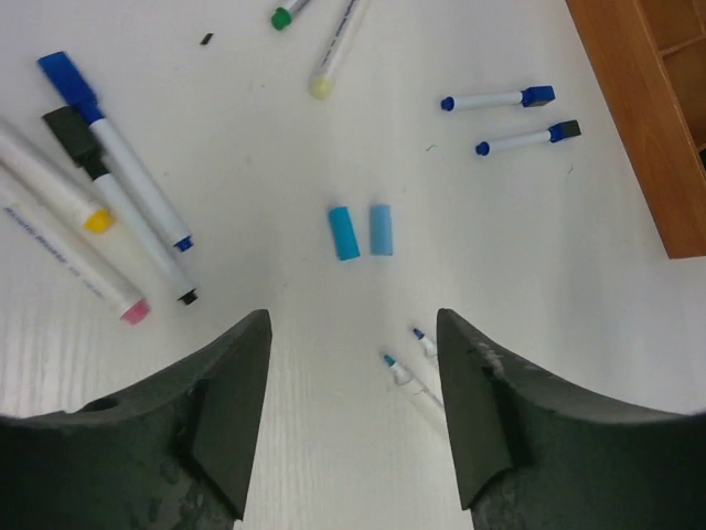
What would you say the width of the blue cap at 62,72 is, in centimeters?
1.2 centimeters
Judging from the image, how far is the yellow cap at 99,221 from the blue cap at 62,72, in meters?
0.069 meters
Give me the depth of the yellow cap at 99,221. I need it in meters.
0.194 meters
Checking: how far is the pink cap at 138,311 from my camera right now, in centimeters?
19.8 centimeters
